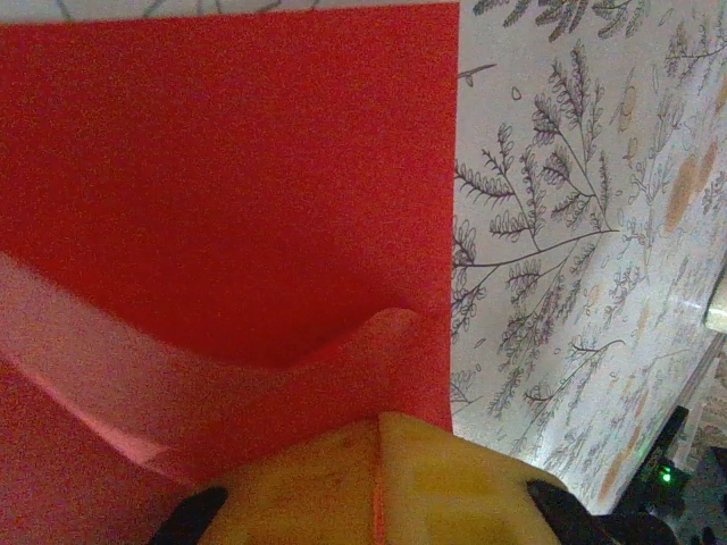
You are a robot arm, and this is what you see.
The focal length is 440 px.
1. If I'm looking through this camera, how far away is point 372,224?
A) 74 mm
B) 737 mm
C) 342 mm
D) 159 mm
A
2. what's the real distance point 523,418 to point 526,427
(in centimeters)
0.7 cm
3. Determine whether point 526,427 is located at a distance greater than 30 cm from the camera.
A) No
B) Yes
A
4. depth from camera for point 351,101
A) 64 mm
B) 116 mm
A
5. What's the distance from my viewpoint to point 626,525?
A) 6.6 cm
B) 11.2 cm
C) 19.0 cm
B
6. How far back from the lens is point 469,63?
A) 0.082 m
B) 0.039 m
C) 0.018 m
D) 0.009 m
A
